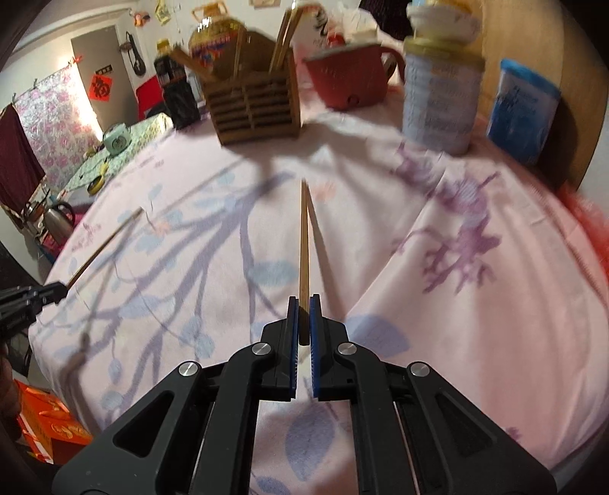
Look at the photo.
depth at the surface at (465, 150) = 28.7 cm
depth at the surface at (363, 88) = 36.2 cm
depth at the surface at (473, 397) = 10.3 cm
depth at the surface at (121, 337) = 16.2 cm
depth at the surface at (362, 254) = 19.8 cm
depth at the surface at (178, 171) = 34.3 cm
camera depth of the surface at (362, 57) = 31.3 cm
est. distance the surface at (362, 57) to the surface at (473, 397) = 48.7 cm
